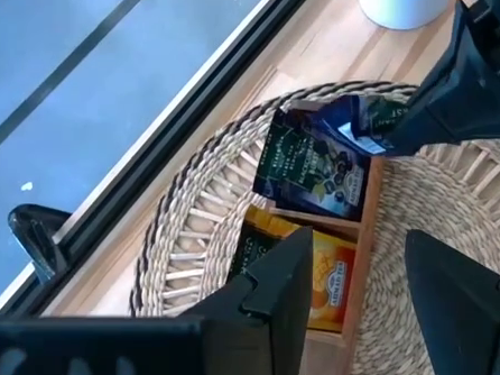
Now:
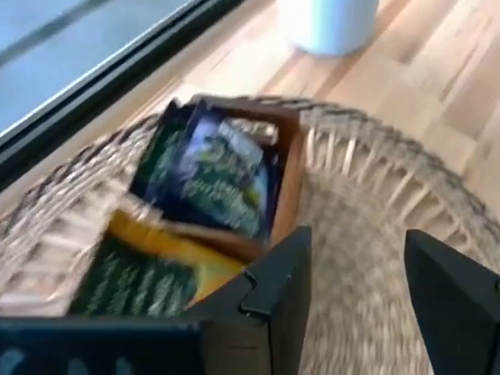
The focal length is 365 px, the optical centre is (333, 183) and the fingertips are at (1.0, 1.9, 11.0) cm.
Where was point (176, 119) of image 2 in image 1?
[281, 126]
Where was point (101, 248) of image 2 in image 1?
[242, 232]
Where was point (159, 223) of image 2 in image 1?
[277, 212]
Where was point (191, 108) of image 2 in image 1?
[292, 115]
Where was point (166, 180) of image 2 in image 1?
[278, 177]
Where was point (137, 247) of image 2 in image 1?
[265, 231]
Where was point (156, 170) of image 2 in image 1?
[271, 169]
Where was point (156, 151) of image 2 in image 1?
[268, 154]
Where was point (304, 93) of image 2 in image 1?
[385, 73]
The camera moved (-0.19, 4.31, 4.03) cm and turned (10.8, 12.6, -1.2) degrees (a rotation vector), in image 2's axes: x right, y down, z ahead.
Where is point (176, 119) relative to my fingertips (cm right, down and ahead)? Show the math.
Match in image 1: (281, 126)
Lens distortion: small
Corrected for the turn = (281, 126) rotated by (-10.8, -12.6, 1.2) degrees = (197, 192)
Disparity in y = 192 - 119 = 73 px
Pixels from centre = 192 - 183 = 9 px
Depth = (focal length * move down - pixels from centre * move ahead) / disparity = (365 * 4.31 - 9 * 4.03) / 73 = (1573.15 - 36.27) / 73 = 1536.88 / 73 = 21.1 cm
Right of the camera = (x - centre x) * depth / focal length = (176 - 333) * 21.1 / 365 = -9.1 cm
Down from the camera = (y - centre y) * depth / focal length = (119 - 183) * 21.1 / 365 = -3.7 cm
From the fingertips = (right, down, depth) - fingertips = (-9.1, -3.7, 21.1) - (1.0, 1.9, 11.0) = (-10.1, -5.6, 10.1) cm
Is that point where the fingertips would close? no
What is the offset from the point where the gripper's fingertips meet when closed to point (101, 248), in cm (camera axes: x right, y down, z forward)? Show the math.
Match in image 1: (242, 232)
Lens distortion: small
Corrected for the turn = (242, 232) rotated by (-10.8, -12.6, 1.2) degrees = (141, 310)
Disparity in y = 310 - 248 = 62 px
Pixels from centre = 310 - 183 = 127 px
Depth = (focal length * move down - pixels from centre * move ahead) / disparity = (365 * 4.31 - 127 * 4.03) / 62 = (1573.15 - 511.81) / 62 = 1061.34 / 62 = 17.1 cm
Right of the camera = (x - centre x) * depth / focal length = (101 - 333) * 17.1 / 365 = -10.9 cm
Down from the camera = (y - centre y) * depth / focal length = (248 - 183) * 17.1 / 365 = 3.0 cm
From the fingertips = (right, down, depth) - fingertips = (-10.9, 3.0, 17.1) - (1.0, 1.9, 11.0) = (-11.9, 1.1, 6.1) cm
Is that point where the fingertips would close? no
